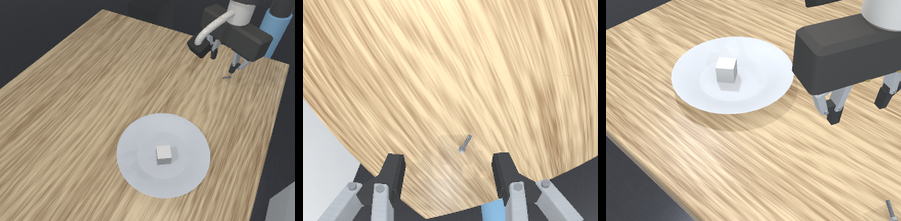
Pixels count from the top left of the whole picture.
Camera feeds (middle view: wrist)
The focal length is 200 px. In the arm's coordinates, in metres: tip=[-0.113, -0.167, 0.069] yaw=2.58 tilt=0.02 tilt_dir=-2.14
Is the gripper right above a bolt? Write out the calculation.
Bolt: pixel (465, 144)
Going straight down, the gripper lands at: (447, 83)
Error right in the picture ≈ 0.020 m
Error up in the picture ≈ -0.076 m
Picture right, in the arm's axes = (cos(yaw), sin(yaw)) = (cos(2.58), sin(2.58)) = (-0.846, 0.533)
Picture up, in the arm's axes = (-sin(yaw), cos(yaw)) = (-0.533, -0.846)
Move = error right × picture right + error up × picture up = 0.020 × (-0.846, 0.533) + (-0.076) × (-0.533, -0.846) = (0.024, 0.075) m
Target = tip + move = (-0.113, -0.167) + (0.024, 0.075) = (-0.089, -0.092) m
Distance to move = √(0.024² + 0.075²) = 0.079 m
Lined up (within 0.02 m)? 0.079 ≥ 0.02, so no
